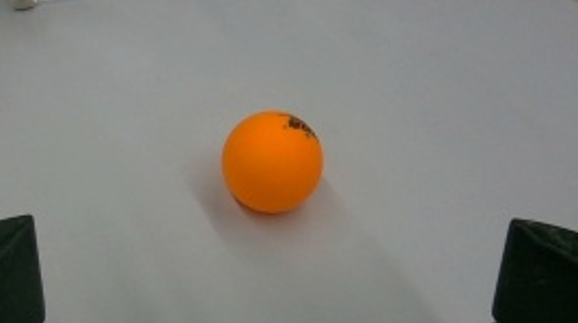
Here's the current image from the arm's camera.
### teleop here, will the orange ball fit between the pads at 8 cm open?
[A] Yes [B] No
[A] Yes

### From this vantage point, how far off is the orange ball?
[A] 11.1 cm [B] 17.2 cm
[B] 17.2 cm

